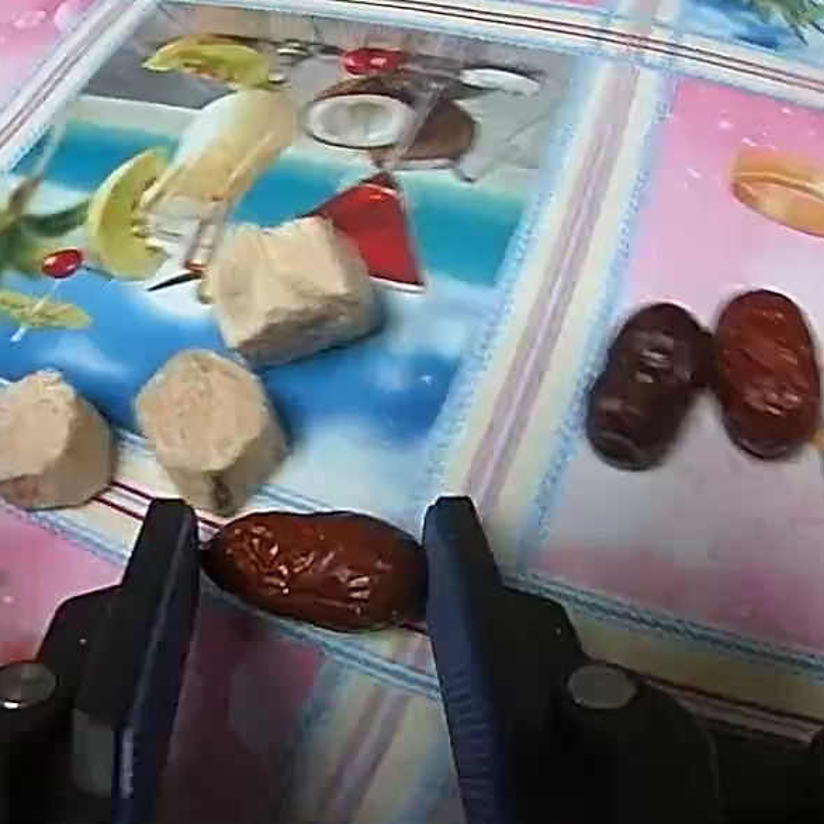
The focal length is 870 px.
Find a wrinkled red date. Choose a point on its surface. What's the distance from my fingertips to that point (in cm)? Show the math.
Where the fingertips would meet: at (310, 548), depth ≈ 12.9 cm
Wrinkled red date: at (340, 571), depth ≈ 11.2 cm
Ahead = object depth - fingertip depth = 11.2 - 12.9 = -1.7 cm
Right of the fingertips ≈ 0.4 cm
Down from the fingertips ≈ -0.1 cm
Straight-line distance = √(ahead² + right² + down²) = √((-1.7)² + 0.4² + (-0.1)²) = 1.7 cm
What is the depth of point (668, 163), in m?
0.169
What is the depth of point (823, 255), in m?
0.148
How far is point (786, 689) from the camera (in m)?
0.102
